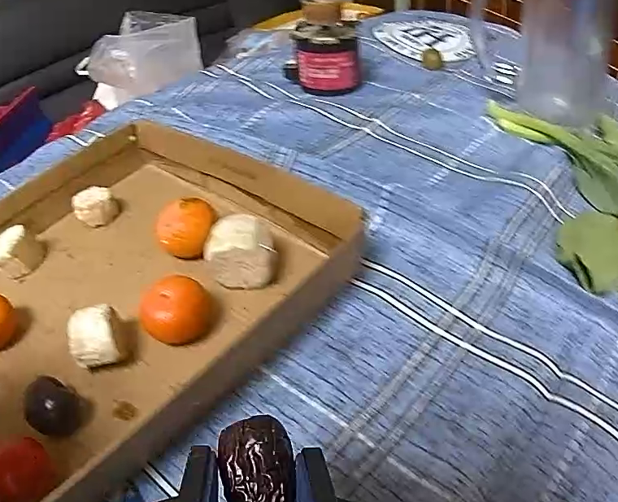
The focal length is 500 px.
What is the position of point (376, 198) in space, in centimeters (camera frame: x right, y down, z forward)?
(4.0, -3.2, 29.8)

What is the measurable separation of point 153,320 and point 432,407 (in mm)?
132

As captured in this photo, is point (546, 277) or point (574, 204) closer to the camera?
point (546, 277)

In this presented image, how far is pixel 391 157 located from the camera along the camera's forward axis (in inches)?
13.90

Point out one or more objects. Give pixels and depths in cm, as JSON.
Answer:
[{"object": "pitcher", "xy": [562, 42], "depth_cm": 33.0}, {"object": "jar", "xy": [326, 54], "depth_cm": 41.0}, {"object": "table", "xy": [501, 388], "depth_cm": 20.9}]

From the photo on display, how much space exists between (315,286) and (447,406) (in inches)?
3.16

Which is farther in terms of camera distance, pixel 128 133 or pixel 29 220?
pixel 128 133

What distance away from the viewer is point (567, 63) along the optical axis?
0.338 metres

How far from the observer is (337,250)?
0.754ft

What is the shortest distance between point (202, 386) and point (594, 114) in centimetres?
37.1

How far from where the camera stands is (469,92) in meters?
0.434

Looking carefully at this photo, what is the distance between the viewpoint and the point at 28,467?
162mm

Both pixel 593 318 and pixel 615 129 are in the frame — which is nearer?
pixel 593 318

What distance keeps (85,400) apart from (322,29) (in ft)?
1.167

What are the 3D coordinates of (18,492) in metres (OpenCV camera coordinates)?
(-0.114, 0.093, 0.155)

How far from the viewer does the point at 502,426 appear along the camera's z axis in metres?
0.195

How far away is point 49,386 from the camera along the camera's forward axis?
19.3cm

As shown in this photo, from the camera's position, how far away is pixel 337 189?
0.309m
